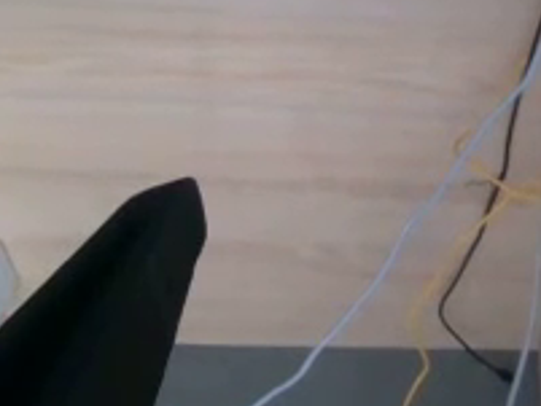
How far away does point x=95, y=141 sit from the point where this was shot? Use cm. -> 112.7 cm
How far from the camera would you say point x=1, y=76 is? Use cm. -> 108.1 cm
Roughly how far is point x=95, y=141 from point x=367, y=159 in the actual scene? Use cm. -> 31.4 cm
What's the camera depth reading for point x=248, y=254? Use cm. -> 122.2 cm
